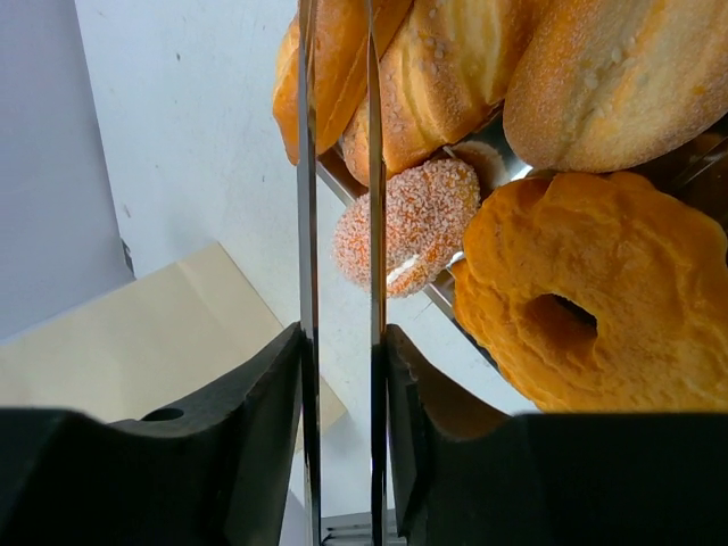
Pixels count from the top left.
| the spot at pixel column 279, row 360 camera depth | 4.2 inches |
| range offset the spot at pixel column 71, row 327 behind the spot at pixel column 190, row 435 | 15.7 inches |
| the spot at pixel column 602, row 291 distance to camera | 6.4 inches |
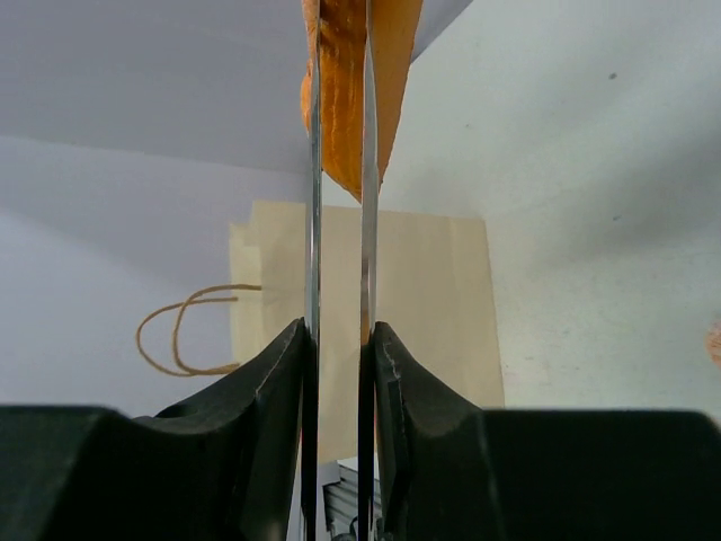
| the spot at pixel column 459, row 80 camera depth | 24.8 inches |
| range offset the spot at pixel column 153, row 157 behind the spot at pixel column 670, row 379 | 22.0 inches |
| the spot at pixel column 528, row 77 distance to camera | 20.5 inches |
